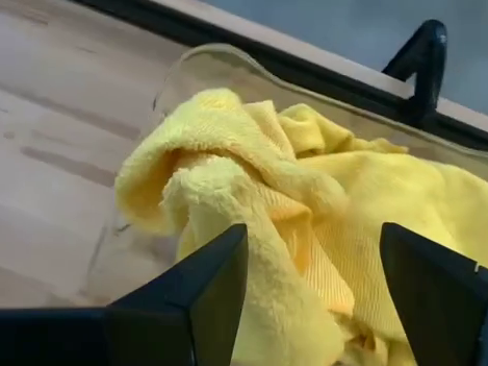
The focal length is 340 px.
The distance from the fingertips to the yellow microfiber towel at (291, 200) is 3.1 inches.
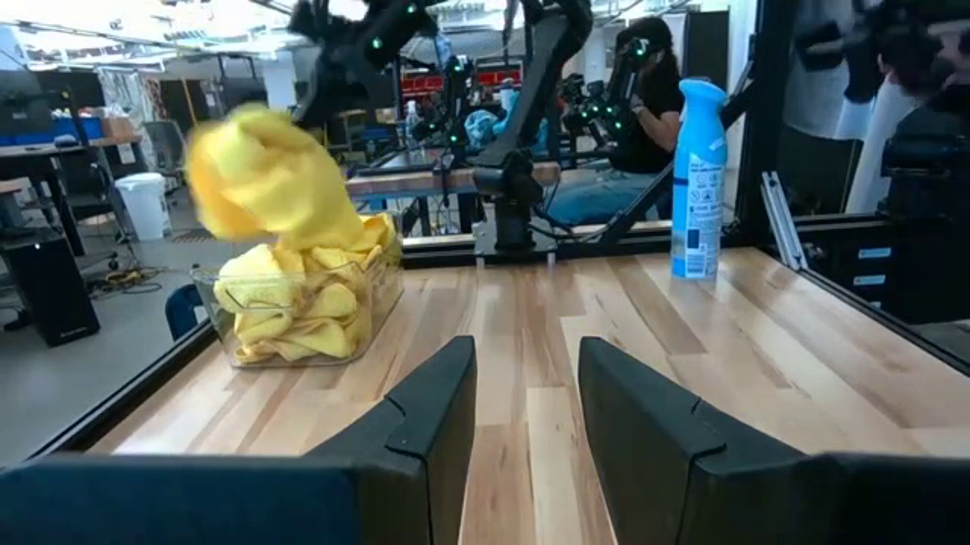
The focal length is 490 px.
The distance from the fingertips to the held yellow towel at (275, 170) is 17.6 inches.
